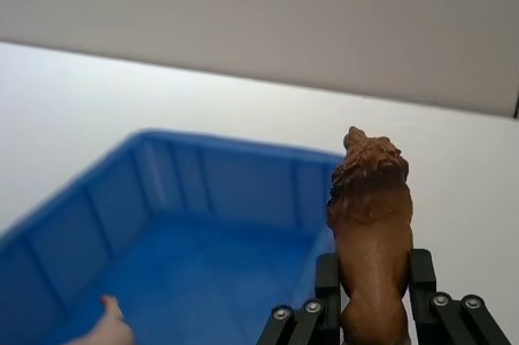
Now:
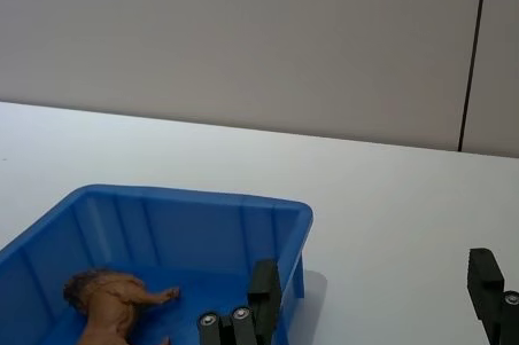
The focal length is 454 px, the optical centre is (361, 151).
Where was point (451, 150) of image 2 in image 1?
[508, 116]
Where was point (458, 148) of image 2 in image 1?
[515, 113]
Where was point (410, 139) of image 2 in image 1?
[465, 103]
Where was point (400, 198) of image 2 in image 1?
[452, 163]
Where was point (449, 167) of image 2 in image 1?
[505, 135]
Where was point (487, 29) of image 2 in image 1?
out of view
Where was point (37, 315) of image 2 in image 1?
[98, 250]
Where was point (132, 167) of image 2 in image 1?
[186, 116]
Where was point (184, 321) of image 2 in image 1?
[234, 268]
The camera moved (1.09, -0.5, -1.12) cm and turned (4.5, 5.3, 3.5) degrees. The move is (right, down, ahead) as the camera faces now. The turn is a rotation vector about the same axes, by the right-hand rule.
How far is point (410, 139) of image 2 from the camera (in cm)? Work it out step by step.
In image 1: (465, 103)
Lens distortion: small
Without the rotation = (465, 103) rotated by (-4.5, -5.3, -3.5) degrees = (419, 134)
Shift in x = 419 - 410 = 9 px, too small to triangulate
Depth ≈ 56.3 cm
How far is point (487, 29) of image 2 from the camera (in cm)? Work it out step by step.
In image 1: out of view, so can't triangulate
Depth ≈ 48.6 cm
